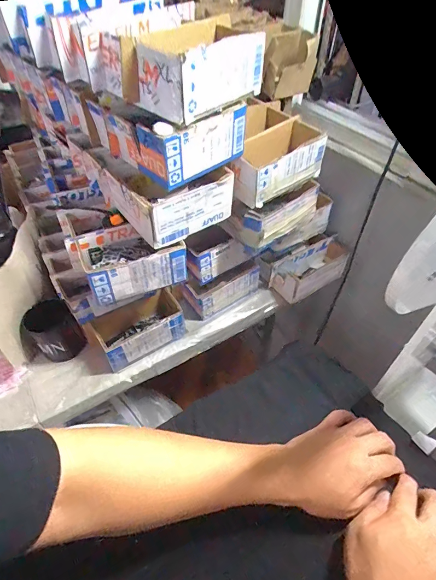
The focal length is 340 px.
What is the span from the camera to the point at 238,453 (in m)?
0.345

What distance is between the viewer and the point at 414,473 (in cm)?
40.7

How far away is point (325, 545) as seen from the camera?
357 millimetres

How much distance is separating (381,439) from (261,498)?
0.160m

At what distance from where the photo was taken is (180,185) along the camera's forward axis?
0.483 metres

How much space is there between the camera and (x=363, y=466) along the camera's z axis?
14.18 inches

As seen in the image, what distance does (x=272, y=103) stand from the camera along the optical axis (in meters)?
0.654

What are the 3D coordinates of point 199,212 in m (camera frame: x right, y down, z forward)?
(-0.028, -0.120, 0.525)

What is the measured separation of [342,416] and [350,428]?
0.021 meters

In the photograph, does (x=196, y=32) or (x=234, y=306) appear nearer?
(x=196, y=32)

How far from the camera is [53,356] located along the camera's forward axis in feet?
2.126

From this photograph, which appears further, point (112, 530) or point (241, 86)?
point (241, 86)

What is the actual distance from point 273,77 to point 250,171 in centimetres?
22.9

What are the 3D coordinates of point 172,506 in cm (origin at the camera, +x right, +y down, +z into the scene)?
(-4.0, 19.0, 29.7)

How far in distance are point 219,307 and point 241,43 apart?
45.3 cm

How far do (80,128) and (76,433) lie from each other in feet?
1.664

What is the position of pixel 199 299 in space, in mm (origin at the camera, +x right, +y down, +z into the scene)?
(-35, 18, 666)

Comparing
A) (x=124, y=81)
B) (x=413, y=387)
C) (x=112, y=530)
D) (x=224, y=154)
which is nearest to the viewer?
(x=112, y=530)

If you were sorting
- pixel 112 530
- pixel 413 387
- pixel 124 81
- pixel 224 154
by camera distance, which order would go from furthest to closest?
pixel 413 387, pixel 224 154, pixel 124 81, pixel 112 530

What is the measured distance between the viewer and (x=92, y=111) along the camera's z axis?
50.4 centimetres

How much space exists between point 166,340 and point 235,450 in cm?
34.9

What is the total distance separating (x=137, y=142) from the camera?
0.462 meters

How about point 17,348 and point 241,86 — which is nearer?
point 241,86
